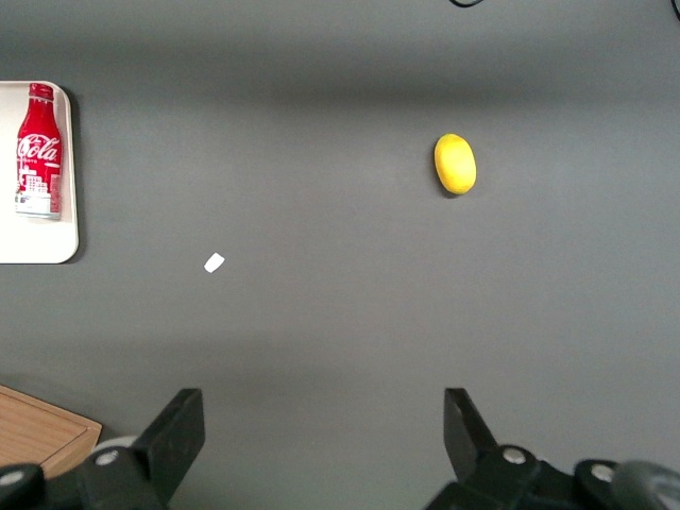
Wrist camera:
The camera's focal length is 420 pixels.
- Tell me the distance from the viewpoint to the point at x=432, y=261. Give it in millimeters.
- 582 millimeters
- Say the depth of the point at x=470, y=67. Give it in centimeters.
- 55.6 centimeters
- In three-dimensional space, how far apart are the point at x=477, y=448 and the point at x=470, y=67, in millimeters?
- 551 millimeters
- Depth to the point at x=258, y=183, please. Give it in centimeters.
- 56.8 centimeters
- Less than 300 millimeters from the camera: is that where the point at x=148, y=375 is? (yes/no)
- no
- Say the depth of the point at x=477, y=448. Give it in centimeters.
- 10.8 centimeters
